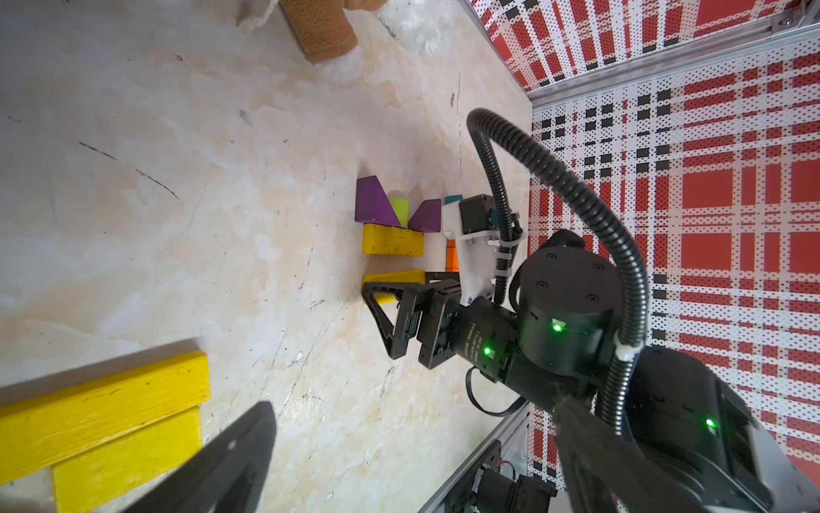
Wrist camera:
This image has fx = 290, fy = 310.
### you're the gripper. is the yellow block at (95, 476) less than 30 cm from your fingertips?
yes

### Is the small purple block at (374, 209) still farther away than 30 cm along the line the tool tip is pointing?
no

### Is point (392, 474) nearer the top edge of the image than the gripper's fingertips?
No.

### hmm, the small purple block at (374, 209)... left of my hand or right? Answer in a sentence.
Pretty sure it's left.

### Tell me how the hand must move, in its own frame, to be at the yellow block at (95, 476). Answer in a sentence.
It's 17.2 cm to the left, 8.2 cm down and 2.6 cm forward in the gripper's frame.

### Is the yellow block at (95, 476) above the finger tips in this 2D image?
No.

